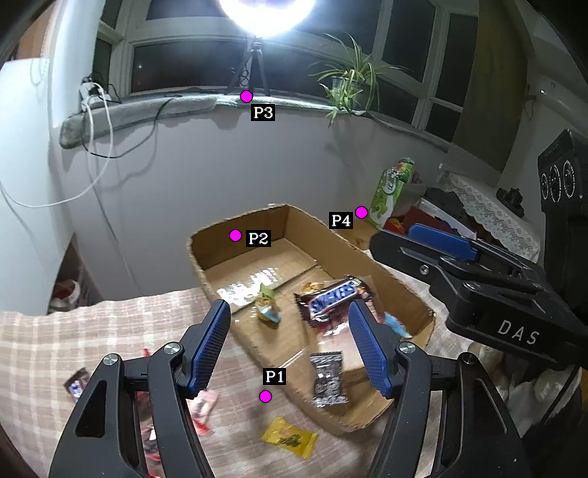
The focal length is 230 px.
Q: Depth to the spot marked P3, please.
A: Roughly 18.2 inches
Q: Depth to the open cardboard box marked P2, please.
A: Roughly 11.3 inches
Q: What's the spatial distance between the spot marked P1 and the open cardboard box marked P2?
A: Roughly 7.7 inches
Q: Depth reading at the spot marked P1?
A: Roughly 6.9 inches
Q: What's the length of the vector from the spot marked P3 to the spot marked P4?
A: Roughly 25.1 inches
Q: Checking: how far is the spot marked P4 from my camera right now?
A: Roughly 35.4 inches
